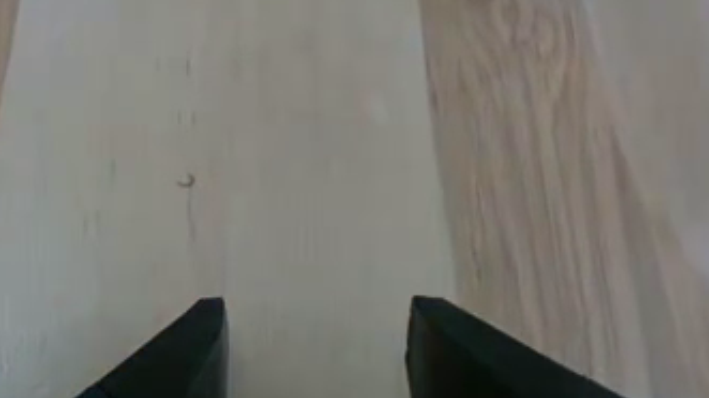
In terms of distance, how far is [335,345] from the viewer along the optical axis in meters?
0.133

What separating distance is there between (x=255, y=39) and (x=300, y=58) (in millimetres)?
11

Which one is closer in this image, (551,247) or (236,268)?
(236,268)

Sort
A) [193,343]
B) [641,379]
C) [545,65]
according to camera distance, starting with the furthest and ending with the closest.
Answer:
1. [545,65]
2. [641,379]
3. [193,343]

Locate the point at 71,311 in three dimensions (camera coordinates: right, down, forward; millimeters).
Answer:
(-51, 20, 119)

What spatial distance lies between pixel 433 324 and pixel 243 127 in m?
0.068

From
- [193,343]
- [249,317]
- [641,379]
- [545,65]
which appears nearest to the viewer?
[193,343]

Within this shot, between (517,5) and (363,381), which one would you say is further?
(517,5)

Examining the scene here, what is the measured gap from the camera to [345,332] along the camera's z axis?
0.135 metres

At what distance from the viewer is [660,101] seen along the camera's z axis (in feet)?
0.605

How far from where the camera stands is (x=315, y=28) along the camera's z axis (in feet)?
0.527

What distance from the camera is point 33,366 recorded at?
113mm

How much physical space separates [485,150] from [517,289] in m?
0.032

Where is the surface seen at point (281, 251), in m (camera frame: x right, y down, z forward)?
(-0.015, 0.010, 0.137)

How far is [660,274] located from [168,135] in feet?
0.367

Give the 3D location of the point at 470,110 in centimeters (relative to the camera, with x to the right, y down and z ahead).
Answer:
(2.6, -2.1, 16.6)

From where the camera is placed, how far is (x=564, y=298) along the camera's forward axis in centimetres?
15.3

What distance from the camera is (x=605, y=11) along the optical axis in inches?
7.57

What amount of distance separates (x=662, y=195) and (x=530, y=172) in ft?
0.110

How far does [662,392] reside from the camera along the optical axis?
0.151 metres

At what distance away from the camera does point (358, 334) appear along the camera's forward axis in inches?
5.34

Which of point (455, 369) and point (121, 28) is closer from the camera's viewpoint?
point (455, 369)

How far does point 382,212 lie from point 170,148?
0.046 meters
